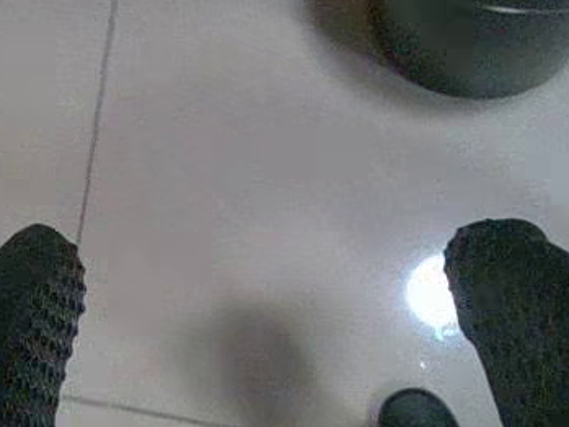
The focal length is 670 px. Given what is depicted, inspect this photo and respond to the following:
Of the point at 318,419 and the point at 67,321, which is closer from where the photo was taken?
the point at 67,321

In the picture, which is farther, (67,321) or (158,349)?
(158,349)

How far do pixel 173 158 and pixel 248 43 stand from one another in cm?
13.6

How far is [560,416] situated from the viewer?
0.077m

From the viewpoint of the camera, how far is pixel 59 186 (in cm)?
64.7

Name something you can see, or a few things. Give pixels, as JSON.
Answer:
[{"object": "bin", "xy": [473, 43]}]

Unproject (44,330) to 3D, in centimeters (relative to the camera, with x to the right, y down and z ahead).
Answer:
(-3.0, 1.5, 8.0)

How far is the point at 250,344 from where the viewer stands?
1.978 feet

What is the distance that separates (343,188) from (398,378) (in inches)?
6.94

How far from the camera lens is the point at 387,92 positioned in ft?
2.030

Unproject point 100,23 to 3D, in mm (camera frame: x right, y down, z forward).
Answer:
(-193, -200, 670)

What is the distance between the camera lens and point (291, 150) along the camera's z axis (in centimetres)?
62.4

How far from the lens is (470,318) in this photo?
0.100m

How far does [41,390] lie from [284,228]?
53.6 centimetres

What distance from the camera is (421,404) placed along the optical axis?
551 millimetres

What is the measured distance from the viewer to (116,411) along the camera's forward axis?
1.986ft

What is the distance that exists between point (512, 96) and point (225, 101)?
0.262 meters
